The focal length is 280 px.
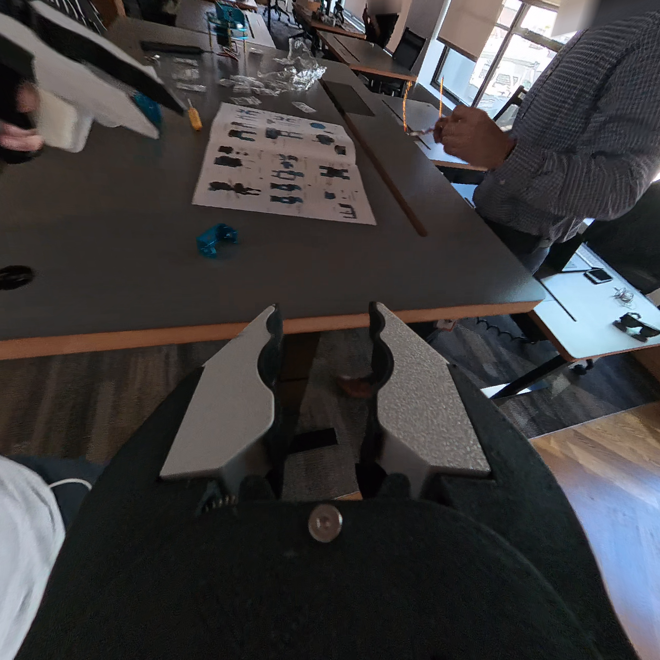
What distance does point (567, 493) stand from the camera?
1.405 meters

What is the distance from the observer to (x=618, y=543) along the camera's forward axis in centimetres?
130.9

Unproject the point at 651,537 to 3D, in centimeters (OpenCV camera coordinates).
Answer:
(157.5, 101.8, 135.6)

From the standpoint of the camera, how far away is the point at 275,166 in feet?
1.665

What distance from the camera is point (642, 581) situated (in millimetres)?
1236

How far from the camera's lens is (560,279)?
1.314 m

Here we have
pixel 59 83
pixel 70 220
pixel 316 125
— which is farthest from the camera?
pixel 316 125

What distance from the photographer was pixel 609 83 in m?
0.506

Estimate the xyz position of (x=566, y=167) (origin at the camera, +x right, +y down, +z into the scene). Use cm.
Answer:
(43.3, -29.8, 50.7)

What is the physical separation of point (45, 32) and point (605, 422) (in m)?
2.560

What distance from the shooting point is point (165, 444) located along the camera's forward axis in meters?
0.068

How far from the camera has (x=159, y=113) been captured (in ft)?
1.713

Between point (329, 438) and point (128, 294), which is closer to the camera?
point (128, 294)

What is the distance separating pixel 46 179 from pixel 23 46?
0.286 meters

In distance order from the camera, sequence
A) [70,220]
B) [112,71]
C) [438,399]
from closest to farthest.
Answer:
[438,399] < [112,71] < [70,220]

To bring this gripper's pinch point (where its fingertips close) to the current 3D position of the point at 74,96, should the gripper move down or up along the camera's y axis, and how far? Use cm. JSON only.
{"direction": "up", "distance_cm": 13.7}

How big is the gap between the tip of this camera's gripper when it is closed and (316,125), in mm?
696

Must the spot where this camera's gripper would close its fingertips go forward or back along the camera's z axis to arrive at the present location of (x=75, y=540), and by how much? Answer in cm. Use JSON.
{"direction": "back", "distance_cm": 10.2}

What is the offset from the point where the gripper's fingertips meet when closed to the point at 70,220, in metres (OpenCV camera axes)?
(-0.311, -0.119, 0.181)

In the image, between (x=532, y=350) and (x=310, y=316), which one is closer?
(x=310, y=316)

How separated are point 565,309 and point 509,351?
78.2cm

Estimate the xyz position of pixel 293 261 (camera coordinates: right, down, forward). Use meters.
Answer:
(-0.050, -0.093, 0.375)

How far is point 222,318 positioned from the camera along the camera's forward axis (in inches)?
11.76

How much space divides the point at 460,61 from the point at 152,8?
4.047 m

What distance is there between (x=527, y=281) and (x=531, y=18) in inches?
187.36

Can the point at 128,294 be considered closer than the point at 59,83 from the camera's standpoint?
No

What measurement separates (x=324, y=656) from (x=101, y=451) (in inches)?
57.88
